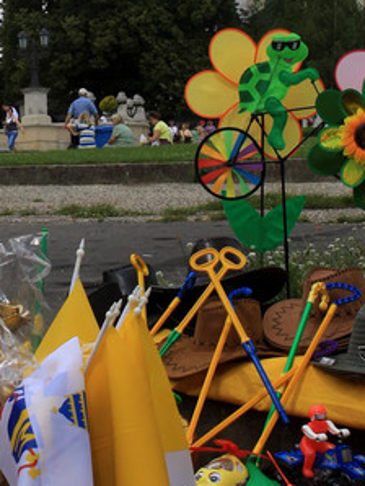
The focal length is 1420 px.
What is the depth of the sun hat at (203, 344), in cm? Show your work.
Endpoints: (165, 368), (260, 309)
Physical size: about 40.2 cm
Size in the image = sqrt((260 - 165)^2 + (368 - 309)^2) = 112 px
Distance from the camera = focal length * physical size / size in the image = 1420 * 40.2 / 112 = 509.7 cm
